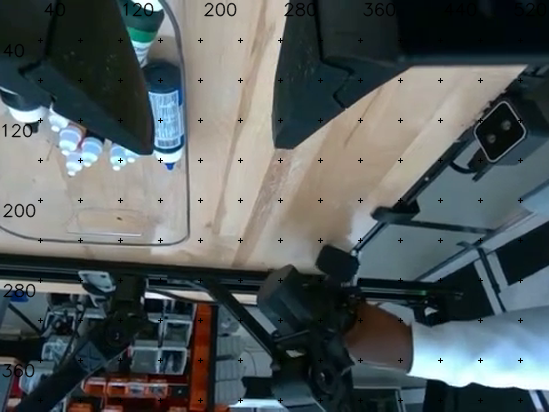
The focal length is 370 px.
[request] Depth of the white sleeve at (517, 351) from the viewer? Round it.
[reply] About 42 centimetres
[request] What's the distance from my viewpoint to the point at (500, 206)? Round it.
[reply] About 209 centimetres
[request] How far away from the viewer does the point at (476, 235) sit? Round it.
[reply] About 239 centimetres
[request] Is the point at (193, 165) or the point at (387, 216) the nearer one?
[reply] The point at (193, 165)
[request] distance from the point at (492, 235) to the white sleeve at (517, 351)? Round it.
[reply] About 218 centimetres
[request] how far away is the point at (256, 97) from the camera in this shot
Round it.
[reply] About 33 centimetres
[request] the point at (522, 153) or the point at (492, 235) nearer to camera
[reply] The point at (522, 153)
